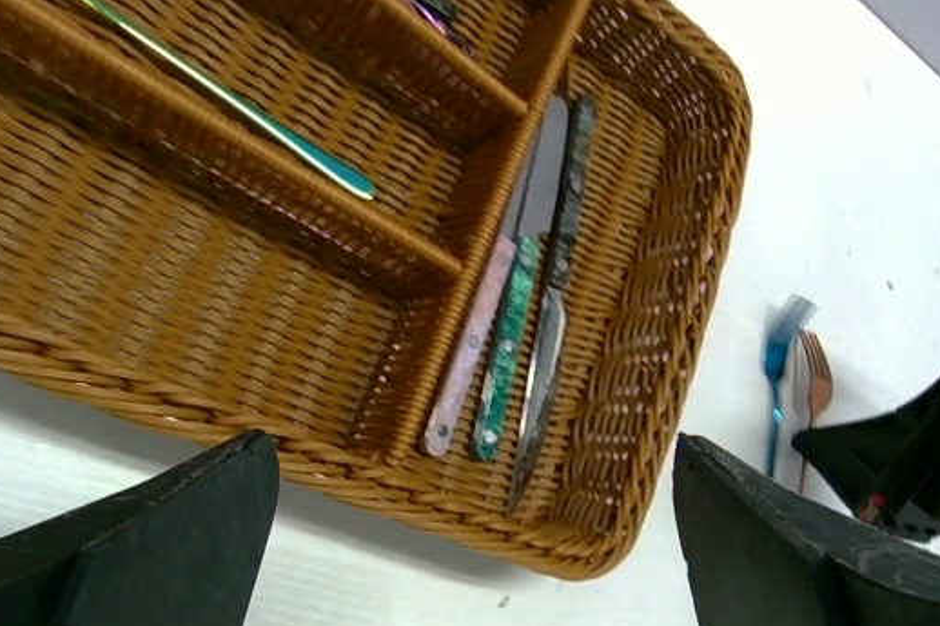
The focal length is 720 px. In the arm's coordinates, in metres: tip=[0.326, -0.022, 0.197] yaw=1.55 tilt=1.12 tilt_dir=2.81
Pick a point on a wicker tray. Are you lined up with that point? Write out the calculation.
Wicker tray: pixel (138, 256)
Going straight down, the gripper lands at: (297, 457)
Error right in the picture ≈ -0.052 m
Error up in the picture ≈ 0.079 m
Picture right, in the arm's axes = (cos(yaw), sin(yaw)) = (cos(1.55), sin(1.55)) = (0.021, 1.000)
Picture up, in the arm's axes = (-sin(yaw), cos(yaw)) = (-1.000, 0.021)
Move = error right × picture right + error up × picture up = -0.052 × (0.021, 1.000) + 0.079 × (-1.000, 0.021) = (-0.080, -0.050) m
Goal = tip + move = (0.326, -0.022) + (-0.080, -0.050) = (0.246, -0.072) m
Distance to move = √((-0.080)² + (-0.050)²) = 0.094 m
Lined up (within 0.02 m)? 0.094 ≥ 0.02, so no
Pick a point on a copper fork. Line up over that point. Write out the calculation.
Copper fork: pixel (812, 347)
Going straight down, the gripper lands at: (297, 457)
Error right in the picture ≈ 0.373 m
Error up in the picture ≈ 0.084 m
Picture right, in the arm's axes = (cos(yaw), sin(yaw)) = (cos(1.55), sin(1.55)) = (0.021, 1.000)
Picture up, in the arm's axes = (-sin(yaw), cos(yaw)) = (-1.000, 0.021)
Move = error right × picture right + error up × picture up = 0.373 × (0.021, 1.000) + 0.084 × (-1.000, 0.021) = (-0.076, 0.375) m
Goal = tip + move = (0.326, -0.022) + (-0.076, 0.375) = (0.250, 0.353) m
Distance to move = √((-0.076)² + 0.375²) = 0.383 m
Lined up to begin with (within 0.02 m)? 0.383 ≥ 0.02, so no
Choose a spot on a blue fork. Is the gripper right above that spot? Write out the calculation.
Blue fork: pixel (795, 314)
Going straight down, the gripper lands at: (297, 457)
Error right in the picture ≈ 0.355 m
Error up in the picture ≈ 0.105 m
Picture right, in the arm's axes = (cos(yaw), sin(yaw)) = (cos(1.55), sin(1.55)) = (0.021, 1.000)
Picture up, in the arm's axes = (-sin(yaw), cos(yaw)) = (-1.000, 0.021)
Move = error right × picture right + error up × picture up = 0.355 × (0.021, 1.000) + 0.105 × (-1.000, 0.021) = (-0.098, 0.357) m
Goal = tip + move = (0.326, -0.022) + (-0.098, 0.357) = (0.228, 0.335) m
Distance to move = √((-0.098)² + 0.357²) = 0.370 m
Lined up (within 0.02 m)? 0.370 ≥ 0.02, so no
